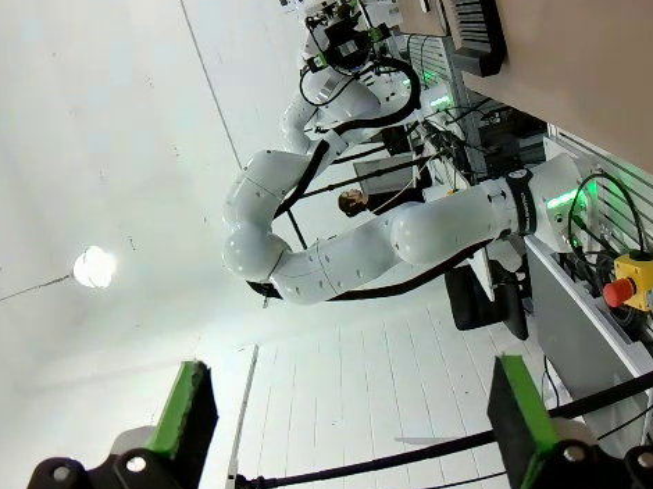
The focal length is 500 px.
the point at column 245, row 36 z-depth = 4.88 m.
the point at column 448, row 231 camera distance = 0.90 m.
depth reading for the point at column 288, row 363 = 3.99 m.
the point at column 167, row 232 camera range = 5.64 m.
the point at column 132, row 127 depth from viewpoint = 5.16 m.
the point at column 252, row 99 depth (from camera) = 5.15 m.
